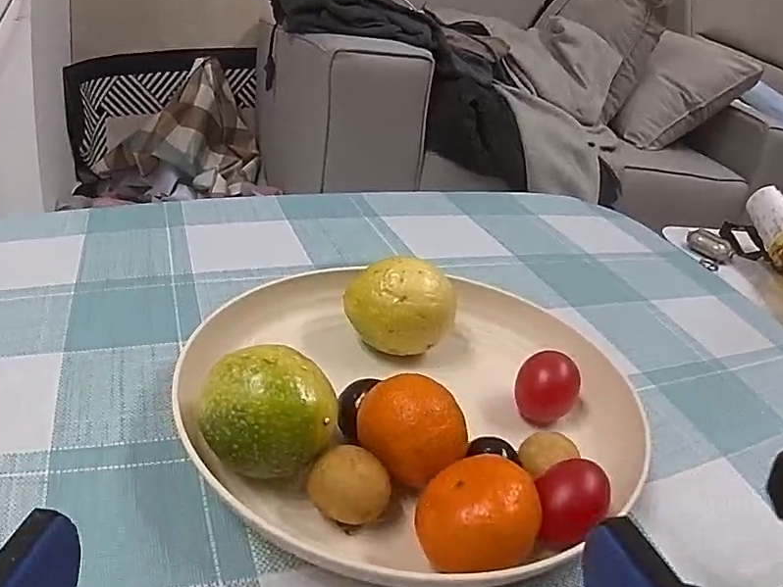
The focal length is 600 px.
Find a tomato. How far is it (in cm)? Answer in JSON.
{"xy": [572, 502], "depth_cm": 18.3}
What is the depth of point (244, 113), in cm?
157.9
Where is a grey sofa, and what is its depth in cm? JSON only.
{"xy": [678, 176], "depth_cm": 118.3}
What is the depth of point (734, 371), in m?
0.314
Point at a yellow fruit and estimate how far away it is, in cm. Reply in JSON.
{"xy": [399, 305], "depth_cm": 26.9}
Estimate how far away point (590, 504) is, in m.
0.183
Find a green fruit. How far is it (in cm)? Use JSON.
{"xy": [266, 411], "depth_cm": 19.7}
